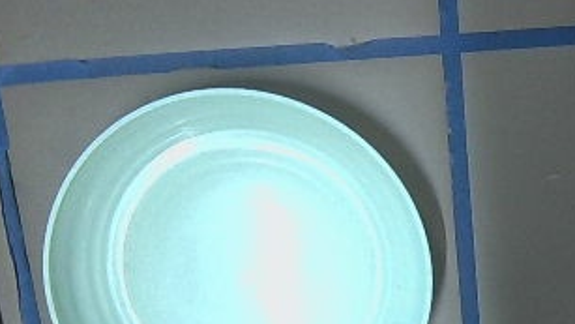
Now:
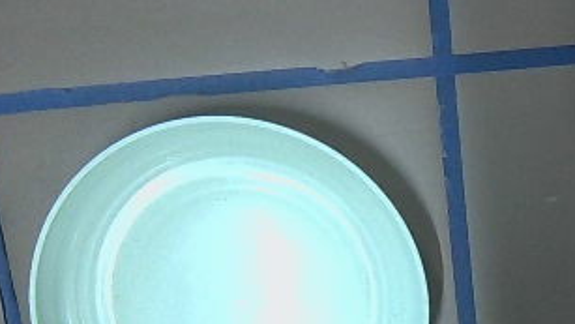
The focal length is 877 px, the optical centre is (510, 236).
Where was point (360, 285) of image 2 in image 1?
[365, 257]
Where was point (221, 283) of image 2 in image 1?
[230, 253]
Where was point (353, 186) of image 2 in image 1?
[360, 160]
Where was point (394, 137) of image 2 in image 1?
[400, 113]
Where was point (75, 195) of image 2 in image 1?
[89, 164]
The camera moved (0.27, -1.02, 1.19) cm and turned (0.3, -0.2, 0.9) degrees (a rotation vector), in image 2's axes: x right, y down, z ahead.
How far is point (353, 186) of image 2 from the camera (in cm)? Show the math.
Match in image 1: (360, 160)
Lens distortion: small
With the camera's turn undone = (360, 160) rotated by (-0.3, 0.2, -0.9) degrees = (362, 167)
Parallax in y = 167 − 186 = -19 px
Pixels from centre = 167 − 236 = -69 px
Depth = (focal length × move down − pixels from centre × move ahead) ÷ parallax = (877 × (-1.02) − (-69) × 1.19) ÷ (-19) = (-894.54 − (-82.11)) ÷ (-19) = -812.43 ÷ (-19) = 42.8 cm
